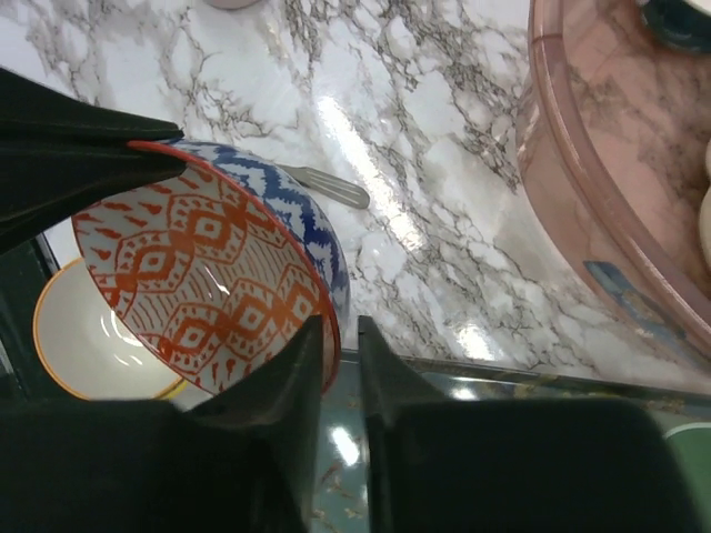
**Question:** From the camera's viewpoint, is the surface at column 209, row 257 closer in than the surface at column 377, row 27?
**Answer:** Yes

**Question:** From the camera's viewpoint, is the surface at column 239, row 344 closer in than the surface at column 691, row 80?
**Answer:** Yes

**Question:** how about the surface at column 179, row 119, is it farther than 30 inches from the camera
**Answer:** No

